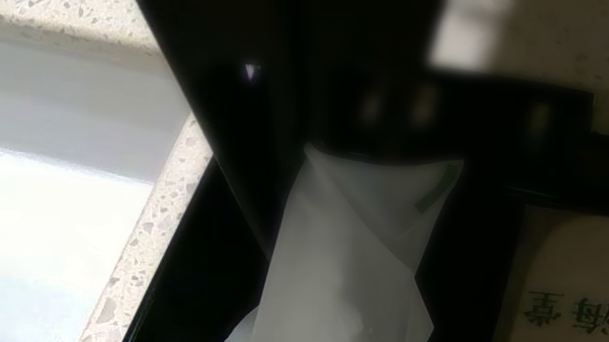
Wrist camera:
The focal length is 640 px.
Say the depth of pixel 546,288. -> 0.149 metres or so.
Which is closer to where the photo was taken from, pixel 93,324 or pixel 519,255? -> Closer: pixel 519,255
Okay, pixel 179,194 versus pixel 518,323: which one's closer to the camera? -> That would be pixel 518,323.
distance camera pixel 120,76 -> That's 0.270 metres.
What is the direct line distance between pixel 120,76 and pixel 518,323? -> Estimated: 0.190 metres.
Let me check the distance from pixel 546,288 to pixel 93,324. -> ~0.133 metres
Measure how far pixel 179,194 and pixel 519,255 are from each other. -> That's roughly 0.110 metres.
